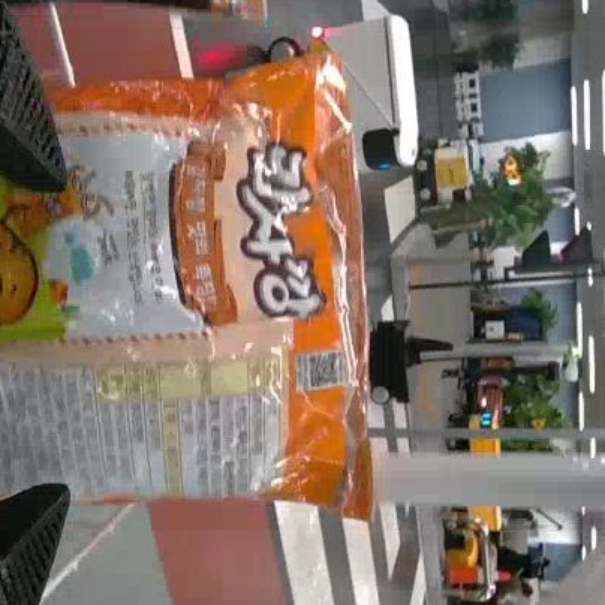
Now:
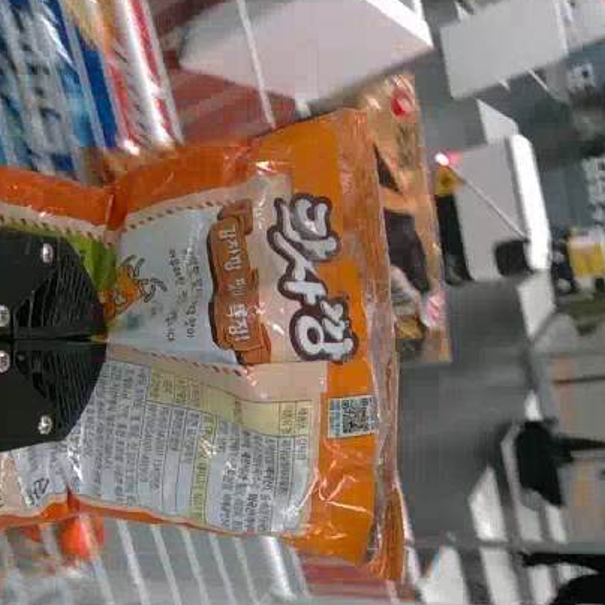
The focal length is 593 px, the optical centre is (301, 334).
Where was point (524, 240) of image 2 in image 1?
[395, 131]
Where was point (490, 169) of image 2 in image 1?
[367, 52]
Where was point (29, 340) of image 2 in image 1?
moved
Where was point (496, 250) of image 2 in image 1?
[365, 138]
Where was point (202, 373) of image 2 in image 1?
moved
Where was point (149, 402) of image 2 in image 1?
moved
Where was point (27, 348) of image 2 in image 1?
moved
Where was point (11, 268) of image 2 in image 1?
moved
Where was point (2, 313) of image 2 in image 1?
moved
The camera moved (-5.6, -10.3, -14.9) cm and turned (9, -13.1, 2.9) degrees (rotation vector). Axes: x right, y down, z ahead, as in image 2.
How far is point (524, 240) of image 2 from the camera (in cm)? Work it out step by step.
In image 1: (395, 131)
Lens distortion: small
Corrected for the turn = (395, 131) rotated by (-9, 13.1, -2.9) degrees = (526, 214)
Disparity in y = 214 − 240 = -26 px
Pixels from centre = 214 − 334 = -120 px
Depth = (focal length × move down − pixels from centre × move ahead) / disparity = (593 × (-10.3) − (-120) × (-14.9)) / (-26) = (-6107.9 − 1788) / (-26) = -7895.9 / (-26) = 303.7 cm
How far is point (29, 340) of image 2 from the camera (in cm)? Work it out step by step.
In image 1: it moved, so can't triangulate
Estimated depth ≈ 14.2 cm
